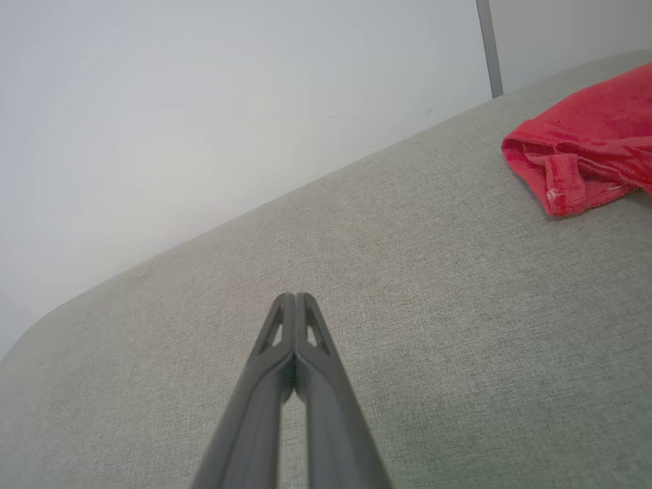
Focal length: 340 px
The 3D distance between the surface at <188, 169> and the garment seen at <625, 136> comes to 0.605 m.
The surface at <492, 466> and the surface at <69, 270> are 0.873 m apart.
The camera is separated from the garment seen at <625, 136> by 0.230 m.
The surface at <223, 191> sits 0.656 m from the camera.
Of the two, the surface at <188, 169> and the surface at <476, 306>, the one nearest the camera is the surface at <476, 306>.
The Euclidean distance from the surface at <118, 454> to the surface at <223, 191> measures 0.502 m.
